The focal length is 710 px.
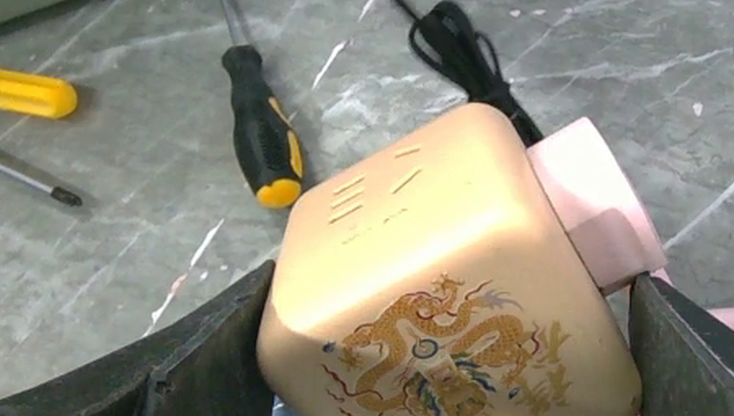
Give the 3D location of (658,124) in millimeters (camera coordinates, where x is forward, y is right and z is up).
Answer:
(271, 117, 34)

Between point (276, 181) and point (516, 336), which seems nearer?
point (516, 336)

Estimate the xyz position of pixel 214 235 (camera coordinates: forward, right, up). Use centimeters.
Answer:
(32.0, -6.4, -1.2)

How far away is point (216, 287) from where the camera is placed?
31.0cm

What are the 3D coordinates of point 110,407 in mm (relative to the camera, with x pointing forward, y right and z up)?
(83, -27, -22)

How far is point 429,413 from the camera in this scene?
0.122m

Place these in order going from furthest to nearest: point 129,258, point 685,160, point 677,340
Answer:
point 129,258 > point 685,160 > point 677,340

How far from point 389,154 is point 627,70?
17.7 cm

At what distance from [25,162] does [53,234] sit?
4.6 centimetres

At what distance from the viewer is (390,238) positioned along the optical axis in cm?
12.1

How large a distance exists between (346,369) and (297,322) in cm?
1.1

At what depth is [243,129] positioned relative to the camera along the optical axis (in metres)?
0.307

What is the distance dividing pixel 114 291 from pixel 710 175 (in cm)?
25.3

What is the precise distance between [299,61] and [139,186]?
0.092 m

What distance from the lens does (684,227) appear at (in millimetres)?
252

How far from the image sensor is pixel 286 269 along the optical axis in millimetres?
133

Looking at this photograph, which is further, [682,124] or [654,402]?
[682,124]

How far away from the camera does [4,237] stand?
359 millimetres

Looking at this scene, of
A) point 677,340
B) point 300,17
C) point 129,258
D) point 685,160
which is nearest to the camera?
point 677,340

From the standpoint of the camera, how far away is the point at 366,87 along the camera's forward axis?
1.065ft

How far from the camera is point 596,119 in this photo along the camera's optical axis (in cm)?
28.0

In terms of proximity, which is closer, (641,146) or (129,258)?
(641,146)
